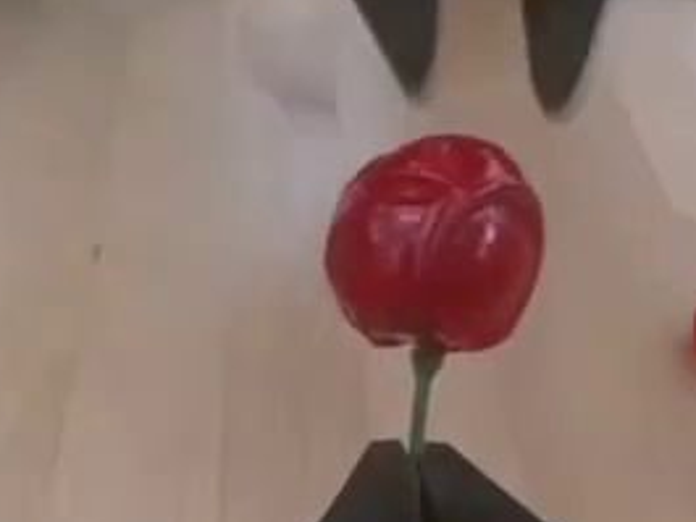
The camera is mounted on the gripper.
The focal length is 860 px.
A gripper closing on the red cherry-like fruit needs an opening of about 26 millimetres.
